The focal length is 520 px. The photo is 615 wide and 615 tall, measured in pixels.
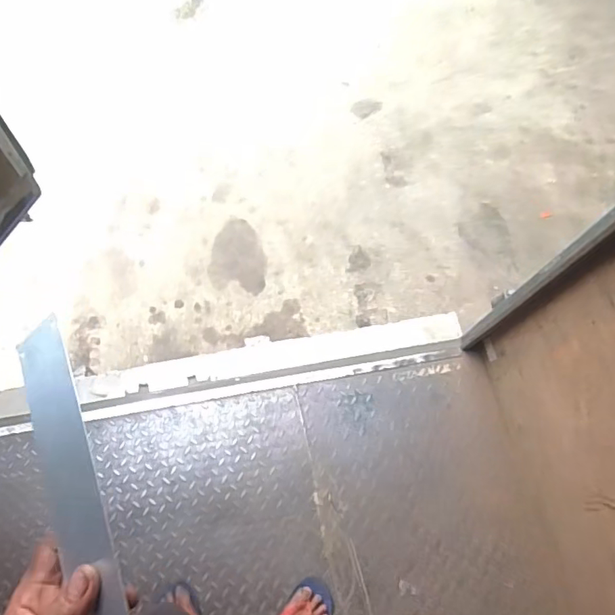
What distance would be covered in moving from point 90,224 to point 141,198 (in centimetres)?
27.4

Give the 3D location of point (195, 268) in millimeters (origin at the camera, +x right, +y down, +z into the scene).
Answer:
(-524, -178, 2394)

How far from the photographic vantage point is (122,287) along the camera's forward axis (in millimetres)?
2290

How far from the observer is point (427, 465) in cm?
130.2

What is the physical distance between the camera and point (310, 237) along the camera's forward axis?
2509mm

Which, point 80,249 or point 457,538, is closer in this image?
point 457,538

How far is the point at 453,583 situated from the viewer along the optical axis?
3.892ft

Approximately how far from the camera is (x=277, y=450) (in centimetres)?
127.8

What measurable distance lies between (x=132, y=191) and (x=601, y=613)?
7.564 ft

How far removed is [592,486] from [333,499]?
0.533 meters

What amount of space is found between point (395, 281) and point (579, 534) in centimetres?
146.4

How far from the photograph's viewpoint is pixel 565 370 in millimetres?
1117

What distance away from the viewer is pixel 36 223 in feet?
7.464

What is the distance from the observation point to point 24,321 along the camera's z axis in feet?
7.083

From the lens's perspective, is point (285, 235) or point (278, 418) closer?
point (278, 418)

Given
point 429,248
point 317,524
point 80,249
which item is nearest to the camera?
point 317,524

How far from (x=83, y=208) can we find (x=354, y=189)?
4.196 feet

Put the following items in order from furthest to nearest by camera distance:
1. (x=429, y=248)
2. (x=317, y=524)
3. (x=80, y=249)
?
1. (x=429, y=248)
2. (x=80, y=249)
3. (x=317, y=524)

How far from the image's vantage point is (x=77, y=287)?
2.257 m

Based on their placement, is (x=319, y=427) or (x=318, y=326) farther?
(x=318, y=326)

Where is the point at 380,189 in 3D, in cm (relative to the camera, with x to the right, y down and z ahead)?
(33.8, -56.4, 265.5)

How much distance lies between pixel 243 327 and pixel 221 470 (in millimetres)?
1107

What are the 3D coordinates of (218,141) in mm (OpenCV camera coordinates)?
(-448, -808, 2596)
